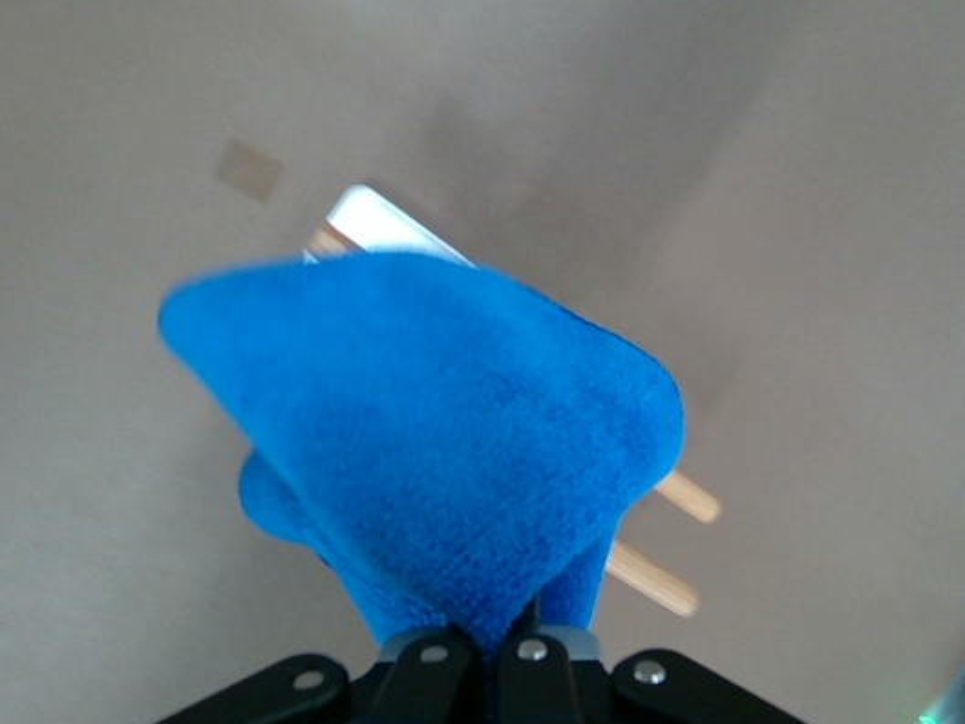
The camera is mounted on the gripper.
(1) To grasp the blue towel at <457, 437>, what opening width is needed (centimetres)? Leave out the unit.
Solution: 7.2
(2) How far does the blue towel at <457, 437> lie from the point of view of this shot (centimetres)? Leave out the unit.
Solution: 14.3
